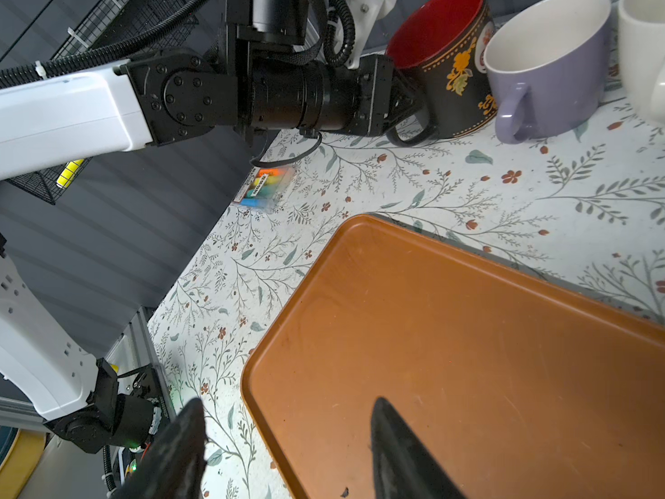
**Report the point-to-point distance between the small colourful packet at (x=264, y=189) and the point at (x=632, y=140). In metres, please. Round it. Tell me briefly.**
Straight line: 0.48 metres.

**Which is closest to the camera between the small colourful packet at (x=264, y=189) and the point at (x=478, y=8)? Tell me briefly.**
It's the point at (x=478, y=8).

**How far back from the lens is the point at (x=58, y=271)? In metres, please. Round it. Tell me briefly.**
It's roughly 0.55 metres from the lens.

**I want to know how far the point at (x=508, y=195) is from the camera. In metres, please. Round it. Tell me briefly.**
0.33 metres.

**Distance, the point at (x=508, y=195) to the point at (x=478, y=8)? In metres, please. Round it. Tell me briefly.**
Looks like 0.17 metres.

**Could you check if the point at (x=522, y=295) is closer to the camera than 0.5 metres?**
yes

